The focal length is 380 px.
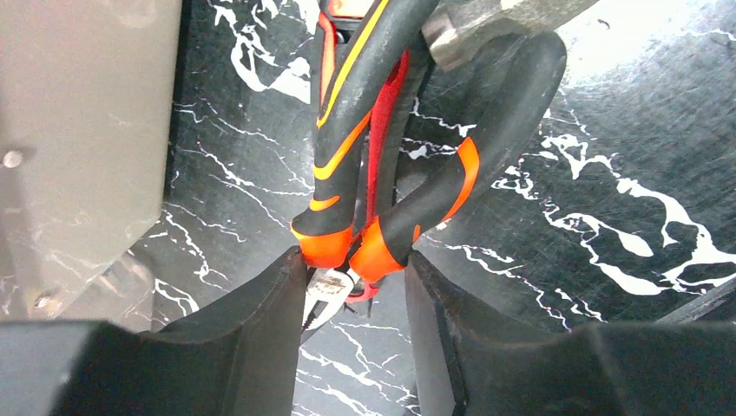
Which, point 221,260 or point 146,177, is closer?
point 146,177

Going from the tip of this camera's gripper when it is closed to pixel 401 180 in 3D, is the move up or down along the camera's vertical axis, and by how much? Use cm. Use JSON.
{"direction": "up", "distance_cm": 3.1}

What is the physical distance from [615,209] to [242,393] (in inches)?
5.66

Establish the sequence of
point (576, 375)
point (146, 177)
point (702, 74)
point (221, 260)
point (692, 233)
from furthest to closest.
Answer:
point (221, 260), point (146, 177), point (692, 233), point (702, 74), point (576, 375)

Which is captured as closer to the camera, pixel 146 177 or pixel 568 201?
pixel 568 201

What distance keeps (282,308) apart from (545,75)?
0.09 metres

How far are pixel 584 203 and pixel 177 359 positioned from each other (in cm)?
14.8

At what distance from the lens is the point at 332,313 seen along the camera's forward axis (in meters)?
0.15

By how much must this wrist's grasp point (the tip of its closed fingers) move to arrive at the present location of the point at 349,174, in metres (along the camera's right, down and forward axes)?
(-0.001, -0.029, -0.037)

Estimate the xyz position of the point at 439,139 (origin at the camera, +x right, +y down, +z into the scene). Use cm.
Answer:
(3.1, -2.9, 14.9)

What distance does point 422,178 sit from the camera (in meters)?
0.16

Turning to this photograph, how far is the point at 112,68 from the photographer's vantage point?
124mm

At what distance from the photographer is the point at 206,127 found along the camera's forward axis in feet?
0.59

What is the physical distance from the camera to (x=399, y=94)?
0.13 m

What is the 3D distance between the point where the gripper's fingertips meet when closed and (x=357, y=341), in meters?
0.10

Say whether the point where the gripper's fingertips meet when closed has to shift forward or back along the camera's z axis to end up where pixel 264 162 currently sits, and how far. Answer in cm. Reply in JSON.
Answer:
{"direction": "forward", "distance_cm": 3.2}

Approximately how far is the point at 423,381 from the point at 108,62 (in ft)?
0.46

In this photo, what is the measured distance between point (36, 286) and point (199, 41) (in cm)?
11.4

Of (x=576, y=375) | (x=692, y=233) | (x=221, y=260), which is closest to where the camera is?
(x=576, y=375)

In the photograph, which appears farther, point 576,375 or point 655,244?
point 655,244

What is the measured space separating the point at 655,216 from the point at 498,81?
0.256 feet

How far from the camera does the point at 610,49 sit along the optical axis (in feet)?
0.38

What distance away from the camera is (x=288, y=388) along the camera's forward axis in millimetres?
109

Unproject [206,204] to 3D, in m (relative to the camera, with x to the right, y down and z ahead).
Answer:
(-0.087, -0.004, 0.210)

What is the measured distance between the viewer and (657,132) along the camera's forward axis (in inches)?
4.89

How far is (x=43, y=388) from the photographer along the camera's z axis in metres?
0.03

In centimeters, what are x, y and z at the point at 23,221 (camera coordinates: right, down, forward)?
(-10.5, 0.3, 11.5)
